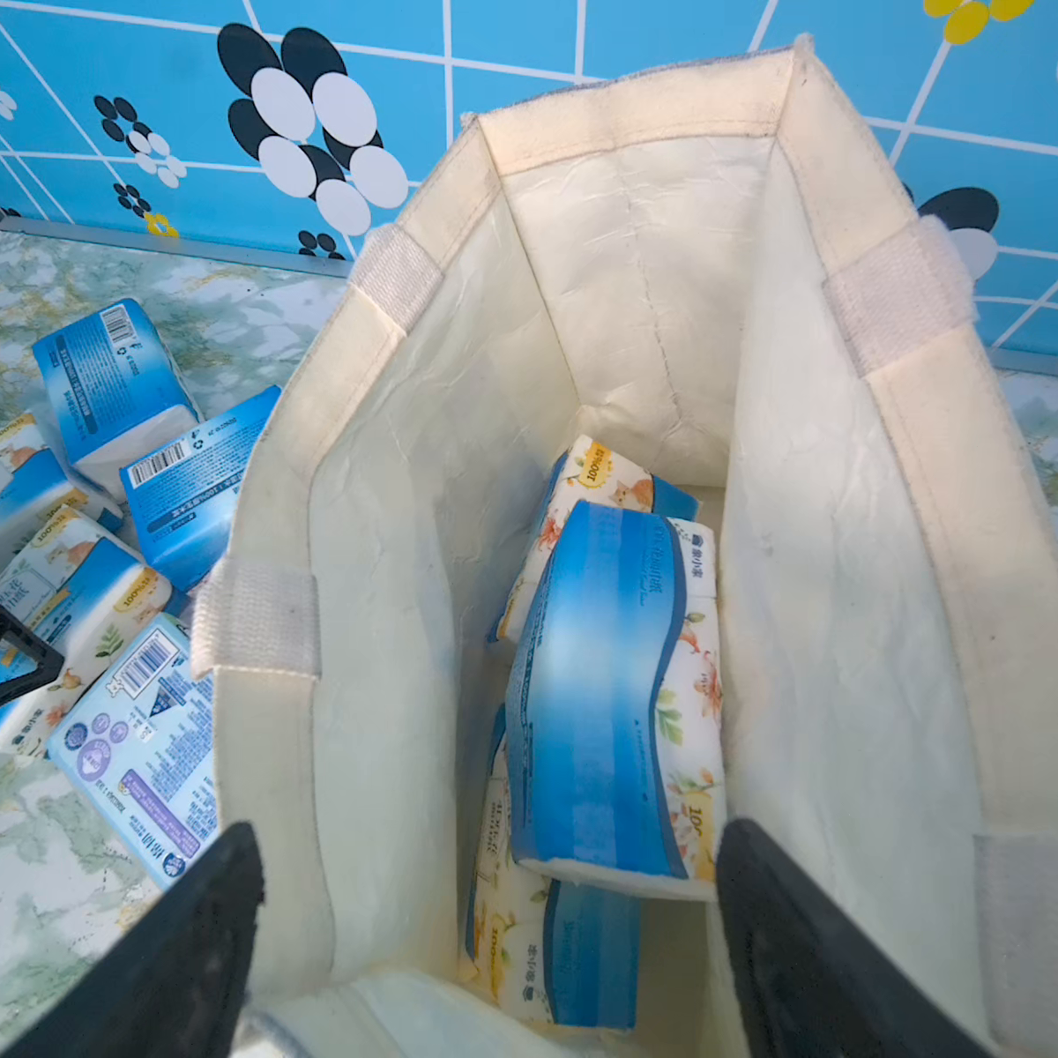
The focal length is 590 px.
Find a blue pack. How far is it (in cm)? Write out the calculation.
Position in the image: (121, 402)
Opposite edges: (60, 428), (177, 373)
Apparent span = sqrt((177 - 60)^2 + (428 - 373)^2) = 129 px
Physical span ≈ 9.8 cm
Distance = focal length * physical span / apparent span = 590 * 9.8 / 129 = 44.8 cm
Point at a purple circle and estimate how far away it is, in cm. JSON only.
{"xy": [98, 755], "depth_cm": 35.3}
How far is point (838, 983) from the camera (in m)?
0.06
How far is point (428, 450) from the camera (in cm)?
29.3
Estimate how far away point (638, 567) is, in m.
0.24
